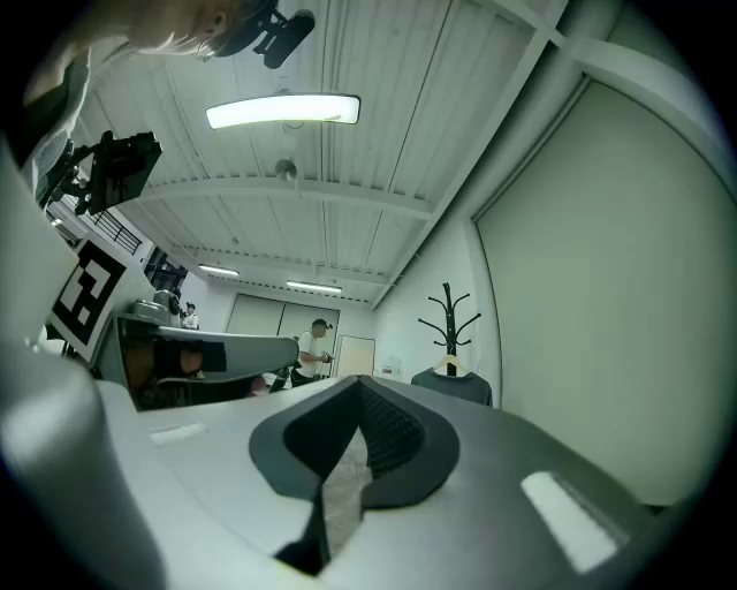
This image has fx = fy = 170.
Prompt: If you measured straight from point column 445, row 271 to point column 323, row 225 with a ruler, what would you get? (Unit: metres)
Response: 1.737 m

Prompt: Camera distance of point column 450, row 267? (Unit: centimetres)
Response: 162.9 cm

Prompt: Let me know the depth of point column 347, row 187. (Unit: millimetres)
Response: 1690 mm

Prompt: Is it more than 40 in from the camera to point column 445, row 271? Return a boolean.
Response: true

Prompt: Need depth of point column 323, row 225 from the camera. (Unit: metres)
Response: 2.353 m

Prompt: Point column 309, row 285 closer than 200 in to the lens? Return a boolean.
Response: true

